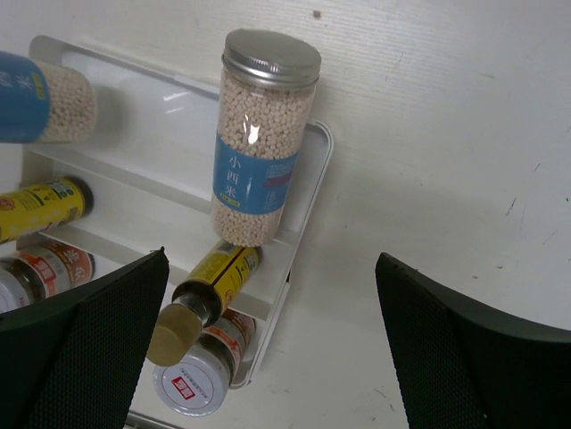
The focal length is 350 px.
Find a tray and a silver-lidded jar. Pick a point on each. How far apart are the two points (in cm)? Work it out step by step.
Tray: at (145, 163), depth ≈ 33.6 cm
Silver-lidded jar: at (270, 73), depth ≈ 18.9 cm
Gap in the image plane ≈ 12.9 cm
Depth gap = 33.6 − 18.9 = 14.7 cm
Distance = √(gap in the image plane² + depth gap²) = √(12.9² + 14.7²) = 19.6 cm
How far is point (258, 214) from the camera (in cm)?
26.0
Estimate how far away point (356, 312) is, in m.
0.349
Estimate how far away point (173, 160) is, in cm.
33.0
